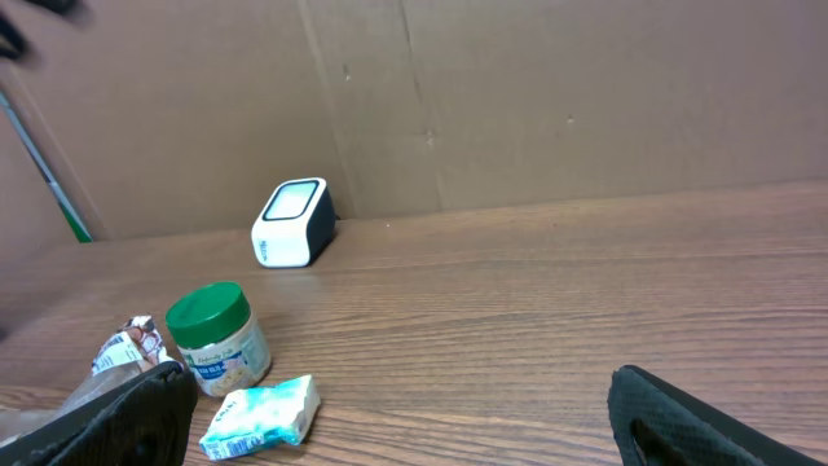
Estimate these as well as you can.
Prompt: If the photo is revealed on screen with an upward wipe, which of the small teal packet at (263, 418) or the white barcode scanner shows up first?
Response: the small teal packet

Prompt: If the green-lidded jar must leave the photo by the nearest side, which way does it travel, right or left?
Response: left

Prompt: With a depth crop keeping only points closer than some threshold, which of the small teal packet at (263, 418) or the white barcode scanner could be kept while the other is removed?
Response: the small teal packet

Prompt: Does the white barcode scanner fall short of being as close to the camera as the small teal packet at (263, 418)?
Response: yes

